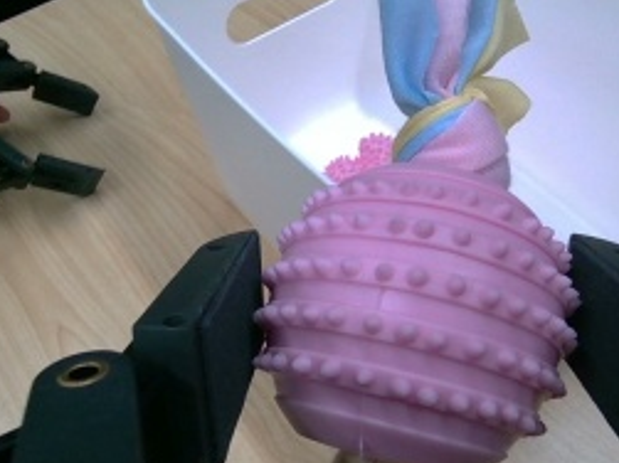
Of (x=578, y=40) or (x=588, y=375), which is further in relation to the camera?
(x=578, y=40)

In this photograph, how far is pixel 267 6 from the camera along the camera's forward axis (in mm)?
496

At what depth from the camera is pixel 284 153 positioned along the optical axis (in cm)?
19.7

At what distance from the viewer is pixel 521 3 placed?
0.967 feet

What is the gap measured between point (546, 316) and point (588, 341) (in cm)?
1.5

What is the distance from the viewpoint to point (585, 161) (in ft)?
1.00

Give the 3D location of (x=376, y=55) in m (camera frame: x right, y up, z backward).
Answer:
(0.049, 0.126, -0.386)

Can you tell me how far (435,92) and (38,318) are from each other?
315 millimetres

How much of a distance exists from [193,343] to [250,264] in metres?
0.03

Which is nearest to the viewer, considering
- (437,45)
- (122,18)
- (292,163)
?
(437,45)

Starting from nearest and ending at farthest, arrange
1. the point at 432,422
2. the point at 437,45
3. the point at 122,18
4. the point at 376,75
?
the point at 432,422
the point at 437,45
the point at 376,75
the point at 122,18

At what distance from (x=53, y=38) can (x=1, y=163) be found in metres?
0.20

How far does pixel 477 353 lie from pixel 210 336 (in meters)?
0.04

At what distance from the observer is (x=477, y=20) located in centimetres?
9.4

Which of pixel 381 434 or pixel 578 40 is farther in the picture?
pixel 578 40

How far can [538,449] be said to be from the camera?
25.6cm

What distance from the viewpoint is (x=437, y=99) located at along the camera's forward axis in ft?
0.32

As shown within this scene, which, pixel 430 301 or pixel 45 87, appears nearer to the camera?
pixel 430 301

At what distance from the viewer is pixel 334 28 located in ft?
1.17

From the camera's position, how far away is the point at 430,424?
7.4 centimetres

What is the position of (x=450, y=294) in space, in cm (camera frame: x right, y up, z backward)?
(2.0, -0.9, -7.5)

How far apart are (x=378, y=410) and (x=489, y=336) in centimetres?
1.9

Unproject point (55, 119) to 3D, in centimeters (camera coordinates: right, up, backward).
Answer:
(-19.4, 8.6, -44.0)
